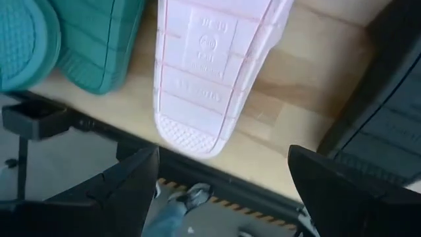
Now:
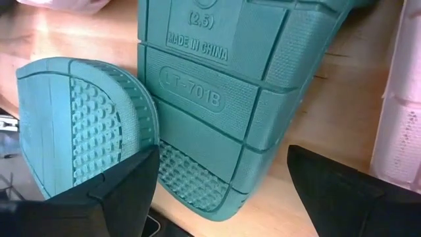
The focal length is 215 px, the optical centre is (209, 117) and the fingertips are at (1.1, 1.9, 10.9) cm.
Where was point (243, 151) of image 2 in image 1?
[108, 50]
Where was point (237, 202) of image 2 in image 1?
[108, 79]
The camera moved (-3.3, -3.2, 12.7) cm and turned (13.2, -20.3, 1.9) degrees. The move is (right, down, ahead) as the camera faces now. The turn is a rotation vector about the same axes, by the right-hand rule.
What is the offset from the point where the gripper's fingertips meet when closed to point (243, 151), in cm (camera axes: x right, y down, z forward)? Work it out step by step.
Match in image 1: (108, 50)
Lens distortion: small
Corrected for the turn = (108, 50) rotated by (-13.2, 20.3, -1.9) degrees = (192, 107)
Shift in x = 192 − 243 = -51 px
Pixels from centre = 192 − 209 = -17 px
Depth = (focal length × move right − pixels from centre × move ahead) / shift = (215 × (-3.3) − (-17) × 12.7) / (-51) = (-709.5 − (-215.9)) / (-51) = -493.6 / (-51) = 9.7 cm
Right of the camera = (x − centre x) × depth / focal length = (243 − 209) × 9.7 / 215 = 1.5 cm
Down from the camera = (y − centre y) × depth / focal length = (151 − 117) × 9.7 / 215 = 1.5 cm
From the fingertips = (right, down, depth) − fingertips = (1.5, 1.5, 9.7) − (1.1, 1.9, 10.9) = (0.4, -0.4, -1.2) cm
Between the fingers? yes
